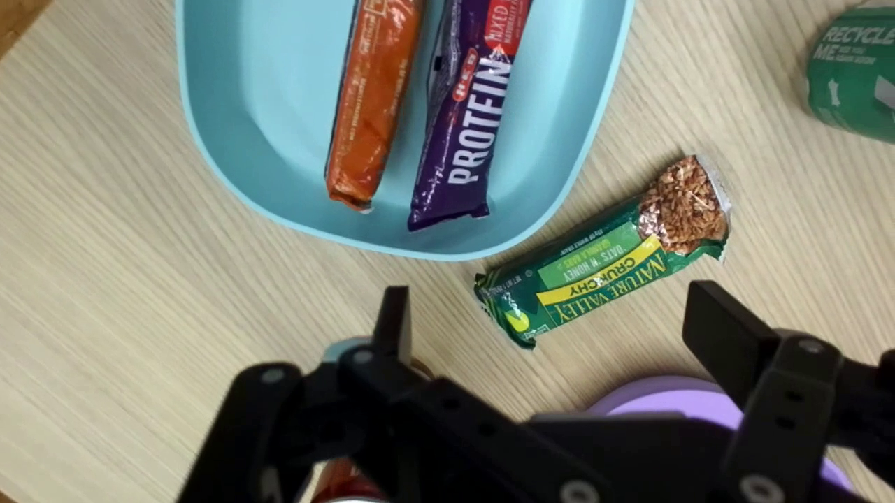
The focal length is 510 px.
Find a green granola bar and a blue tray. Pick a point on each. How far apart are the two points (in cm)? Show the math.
Green granola bar: at (604, 265), depth ≈ 25.9 cm
Blue tray: at (280, 91), depth ≈ 25.5 cm
Gap across the image ≈ 18.4 cm
Depth gap = 25.9 - 25.5 = 0.4 cm
Straight-line distance = √(gap across the image² + depth gap²) = √(18.4² + 0.4²) = 18.4 cm
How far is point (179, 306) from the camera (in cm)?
31.3
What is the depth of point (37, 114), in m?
0.269
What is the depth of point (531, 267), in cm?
26.7
